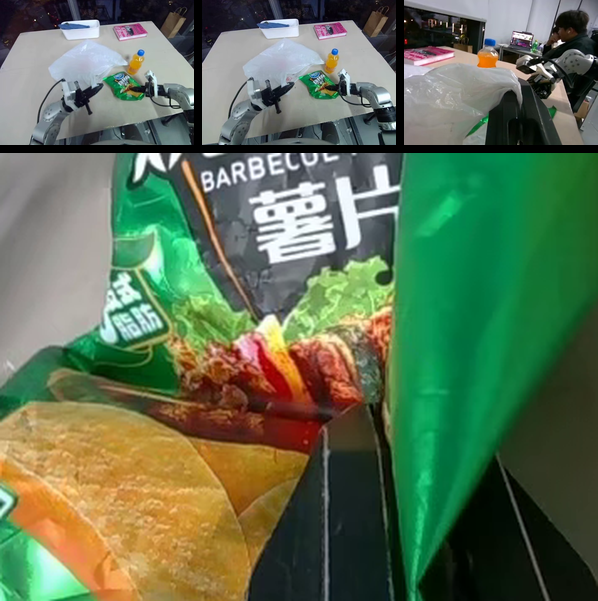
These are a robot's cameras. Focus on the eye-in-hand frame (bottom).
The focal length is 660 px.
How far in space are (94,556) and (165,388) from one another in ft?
0.149

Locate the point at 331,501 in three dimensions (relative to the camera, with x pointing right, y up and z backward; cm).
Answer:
(0.3, -1.3, -7.1)

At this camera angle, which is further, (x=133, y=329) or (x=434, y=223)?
(x=133, y=329)

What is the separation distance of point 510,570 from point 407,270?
0.034m

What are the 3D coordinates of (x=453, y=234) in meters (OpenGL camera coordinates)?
(0.017, 0.016, -0.071)

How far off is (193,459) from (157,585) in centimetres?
2.1

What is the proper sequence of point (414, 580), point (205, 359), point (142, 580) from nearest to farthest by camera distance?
point (414, 580), point (142, 580), point (205, 359)

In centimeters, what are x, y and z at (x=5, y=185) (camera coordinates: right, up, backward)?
(-13.8, 9.1, -31.5)

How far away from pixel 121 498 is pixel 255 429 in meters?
0.026

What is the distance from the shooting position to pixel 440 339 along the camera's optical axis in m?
0.066

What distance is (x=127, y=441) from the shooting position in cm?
10.6

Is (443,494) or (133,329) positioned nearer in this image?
(443,494)

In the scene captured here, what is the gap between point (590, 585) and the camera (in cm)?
6.2

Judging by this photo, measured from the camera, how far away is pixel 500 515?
0.067m

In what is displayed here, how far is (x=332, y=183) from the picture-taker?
4.09 inches

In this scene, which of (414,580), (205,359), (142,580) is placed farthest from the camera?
(205,359)

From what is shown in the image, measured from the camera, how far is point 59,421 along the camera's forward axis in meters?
0.111

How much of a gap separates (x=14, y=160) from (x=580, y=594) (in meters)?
0.332

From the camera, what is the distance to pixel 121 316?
132 millimetres

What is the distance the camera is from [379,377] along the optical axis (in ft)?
0.341

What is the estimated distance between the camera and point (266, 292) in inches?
4.39

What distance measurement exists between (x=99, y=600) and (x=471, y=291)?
63 mm

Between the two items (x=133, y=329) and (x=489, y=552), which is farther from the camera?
(x=133, y=329)
